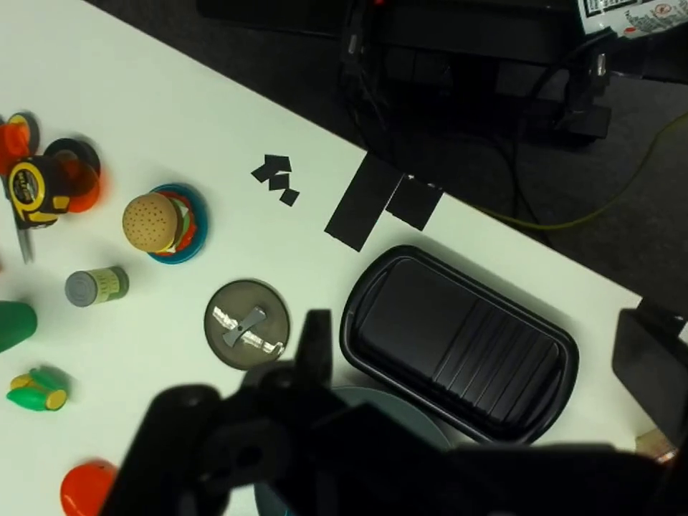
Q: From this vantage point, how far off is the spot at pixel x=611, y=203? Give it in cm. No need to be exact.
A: 126cm
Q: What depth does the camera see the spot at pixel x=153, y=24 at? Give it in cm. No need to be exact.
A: 151cm
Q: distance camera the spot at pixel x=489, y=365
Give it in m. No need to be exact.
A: 0.58m
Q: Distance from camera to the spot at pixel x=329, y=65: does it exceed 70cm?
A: yes
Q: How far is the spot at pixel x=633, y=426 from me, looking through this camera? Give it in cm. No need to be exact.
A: 55cm
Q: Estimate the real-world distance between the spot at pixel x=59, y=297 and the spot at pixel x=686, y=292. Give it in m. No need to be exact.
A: 1.31m
